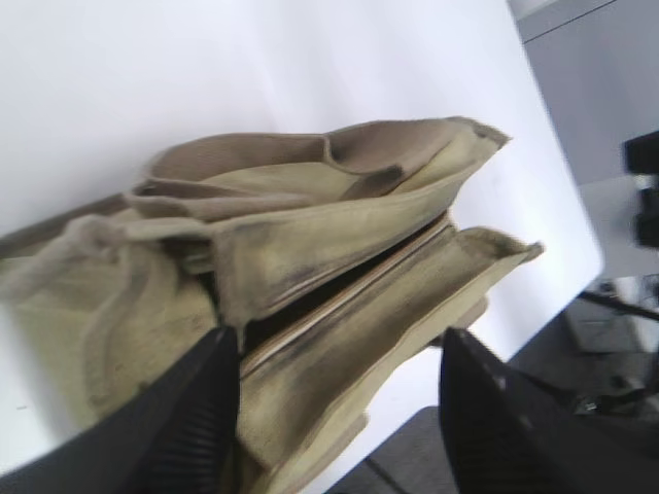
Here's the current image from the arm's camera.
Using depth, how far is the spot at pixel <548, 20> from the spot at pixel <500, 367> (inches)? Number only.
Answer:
44.6
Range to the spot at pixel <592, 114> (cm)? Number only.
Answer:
105.0
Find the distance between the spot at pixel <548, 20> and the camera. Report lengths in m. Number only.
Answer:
1.047
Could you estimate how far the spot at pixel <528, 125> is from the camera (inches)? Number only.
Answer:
27.5
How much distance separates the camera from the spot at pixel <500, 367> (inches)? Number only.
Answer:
3.8
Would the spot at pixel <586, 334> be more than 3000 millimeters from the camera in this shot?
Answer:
no
